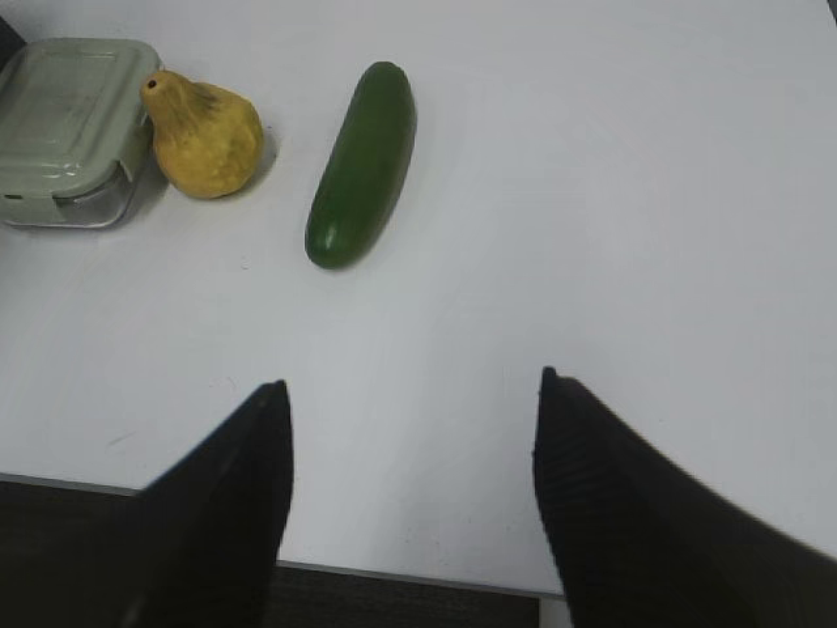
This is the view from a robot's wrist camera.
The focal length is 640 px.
what's the in-plane offset to the lunch box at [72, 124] from the tool tip's line
In inches, please. Answer in JSON. Count right and up as positive.
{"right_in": -8, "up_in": 0}
What's the approach distance from the fingertips to the lunch box, in inches? Answer in JSON.
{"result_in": 12}
